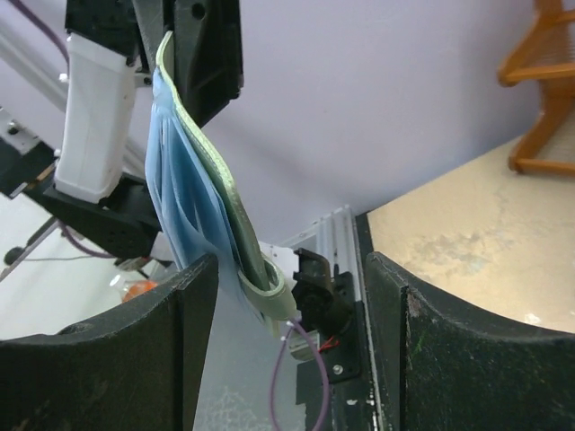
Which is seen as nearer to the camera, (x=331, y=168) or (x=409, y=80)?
(x=409, y=80)

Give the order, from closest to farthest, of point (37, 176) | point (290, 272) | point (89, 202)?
point (89, 202) → point (290, 272) → point (37, 176)

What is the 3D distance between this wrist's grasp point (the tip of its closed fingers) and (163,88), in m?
0.093

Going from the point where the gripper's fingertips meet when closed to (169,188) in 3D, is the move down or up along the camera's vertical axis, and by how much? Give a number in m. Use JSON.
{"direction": "up", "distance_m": 0.029}

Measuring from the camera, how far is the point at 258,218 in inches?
33.13

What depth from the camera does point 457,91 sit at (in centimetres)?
61.8

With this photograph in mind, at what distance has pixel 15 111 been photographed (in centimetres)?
88.3

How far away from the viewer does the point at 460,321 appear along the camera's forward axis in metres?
0.075

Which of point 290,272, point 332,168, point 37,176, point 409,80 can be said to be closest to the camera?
point 290,272

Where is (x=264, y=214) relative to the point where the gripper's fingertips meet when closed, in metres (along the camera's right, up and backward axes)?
(-0.067, 0.030, -0.683)

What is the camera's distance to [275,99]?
0.653 meters

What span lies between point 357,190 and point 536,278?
0.393 m

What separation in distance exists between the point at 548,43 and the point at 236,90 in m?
0.514

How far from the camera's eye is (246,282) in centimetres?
15.5

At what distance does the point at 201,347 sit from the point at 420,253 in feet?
1.745

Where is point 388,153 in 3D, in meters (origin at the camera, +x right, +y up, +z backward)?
(0.190, 0.133, -0.705)

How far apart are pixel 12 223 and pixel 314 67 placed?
2691 millimetres

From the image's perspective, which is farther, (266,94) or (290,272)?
(266,94)

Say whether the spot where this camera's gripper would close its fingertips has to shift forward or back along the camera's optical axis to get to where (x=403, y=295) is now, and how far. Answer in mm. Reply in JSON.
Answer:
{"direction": "back", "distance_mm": 54}

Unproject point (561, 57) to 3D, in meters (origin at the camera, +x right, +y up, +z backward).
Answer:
(0.400, 0.243, -0.519)

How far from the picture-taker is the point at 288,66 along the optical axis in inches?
24.13

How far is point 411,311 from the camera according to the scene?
8.9 cm

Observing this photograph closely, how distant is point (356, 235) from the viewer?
73.0cm

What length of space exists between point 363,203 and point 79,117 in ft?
1.905

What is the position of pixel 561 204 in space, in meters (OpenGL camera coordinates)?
(0.379, 0.023, -0.491)

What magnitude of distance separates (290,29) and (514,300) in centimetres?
52.1

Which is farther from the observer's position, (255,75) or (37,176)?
(37,176)
